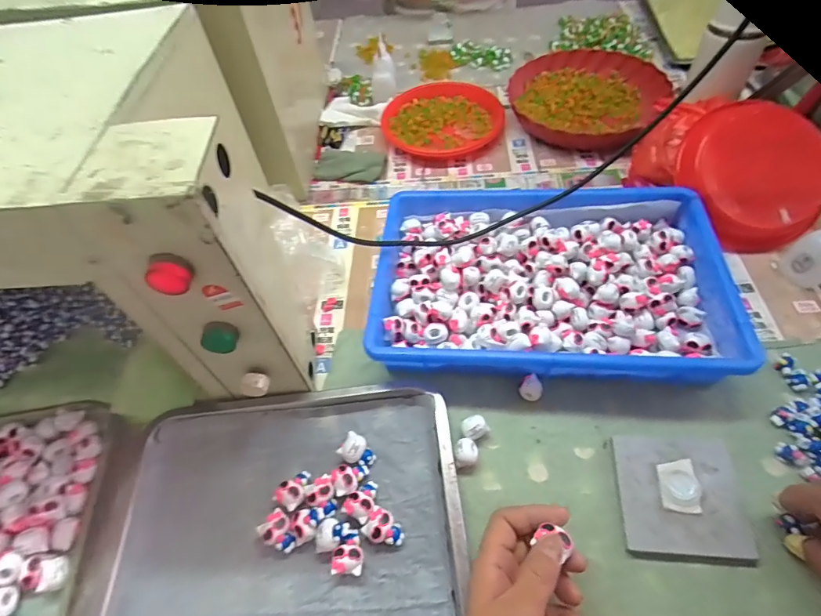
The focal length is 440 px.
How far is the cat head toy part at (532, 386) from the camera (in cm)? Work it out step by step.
Opposite edges: (530, 374), (530, 402)
Real size ≈ 2.9 cm
Size in the image = 402 − 374 = 28 px
Distance = focal length × real size / size in the image = 440 × 2.9 / 28 = 45.6 cm
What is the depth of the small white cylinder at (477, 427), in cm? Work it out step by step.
Opposite edges: (460, 427), (489, 427)
Real size ≈ 2.9 cm
Size in the image = 489 − 460 = 29 px
Distance = focal length × real size / size in the image = 440 × 2.9 / 29 = 44.0 cm
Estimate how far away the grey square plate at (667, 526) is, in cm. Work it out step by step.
Opposite edges: (612, 437), (755, 564)
Real size ≈ 16.5 cm
Size in the image = √((755 − 612)² + (564 − 437)²) = 191 px
Distance = focal length × real size / size in the image = 440 × 16.5 / 191 = 38.0 cm
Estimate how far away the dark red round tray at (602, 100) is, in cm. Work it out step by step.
Opposite edges: (507, 94), (674, 94)
Real size ≈ 27.2 cm
Size in the image = 674 − 507 = 167 px
Distance = focal length × real size / size in the image = 440 × 27.2 / 167 = 71.7 cm
